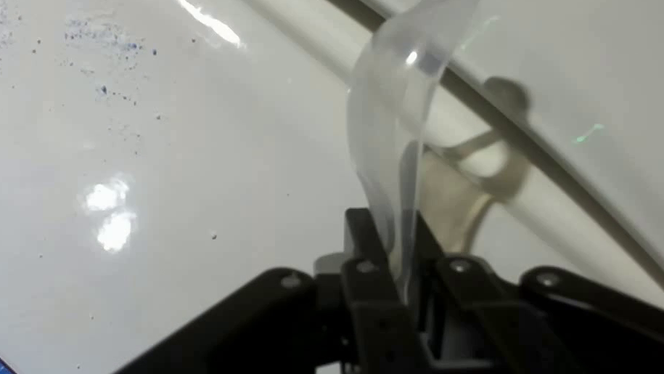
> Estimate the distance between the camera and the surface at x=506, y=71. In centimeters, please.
about 21.4 cm
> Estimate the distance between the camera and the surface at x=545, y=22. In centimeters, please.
about 22.5 cm
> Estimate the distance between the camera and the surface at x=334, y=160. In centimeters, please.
about 20.7 cm
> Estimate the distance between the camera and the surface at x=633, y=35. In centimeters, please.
about 22.5 cm
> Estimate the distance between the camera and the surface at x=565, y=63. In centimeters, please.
about 21.9 cm
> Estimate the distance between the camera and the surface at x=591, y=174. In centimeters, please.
about 20.1 cm
